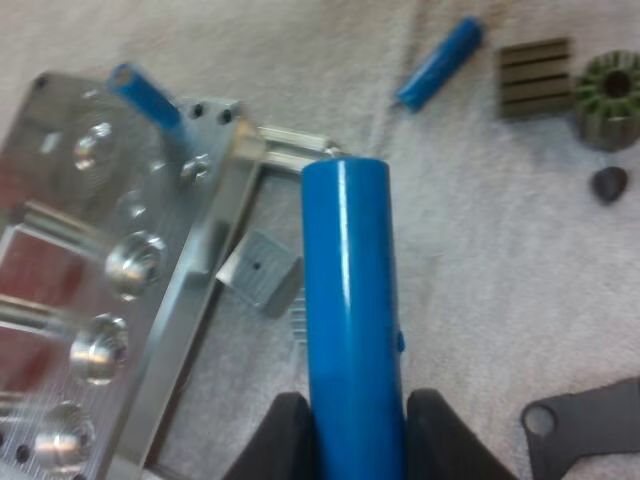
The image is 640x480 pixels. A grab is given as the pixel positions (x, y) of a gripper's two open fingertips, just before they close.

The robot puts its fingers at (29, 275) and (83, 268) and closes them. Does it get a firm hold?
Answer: No

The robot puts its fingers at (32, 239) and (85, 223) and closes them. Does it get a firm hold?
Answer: Yes

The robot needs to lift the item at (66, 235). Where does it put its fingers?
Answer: [[58, 207], [60, 250]]

